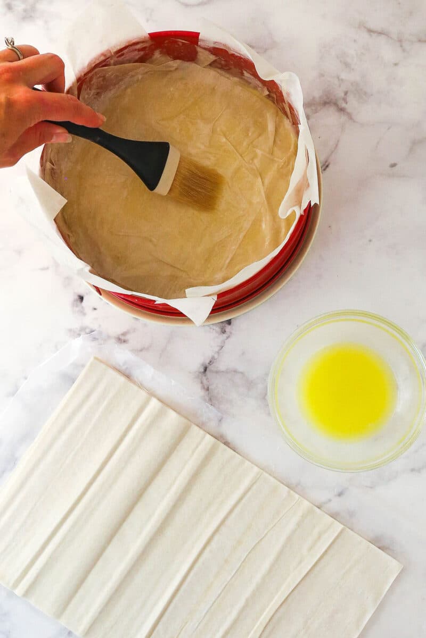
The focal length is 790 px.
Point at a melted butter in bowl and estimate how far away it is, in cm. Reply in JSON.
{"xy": [347, 390], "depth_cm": 73.5}
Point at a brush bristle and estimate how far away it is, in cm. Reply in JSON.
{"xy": [196, 185], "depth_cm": 68.0}
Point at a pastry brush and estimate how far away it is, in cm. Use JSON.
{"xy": [158, 166], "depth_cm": 65.9}
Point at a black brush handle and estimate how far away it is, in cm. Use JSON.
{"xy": [127, 150], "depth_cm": 64.6}
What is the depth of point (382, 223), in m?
0.731
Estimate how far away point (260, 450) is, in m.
0.750
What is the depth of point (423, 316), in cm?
73.4
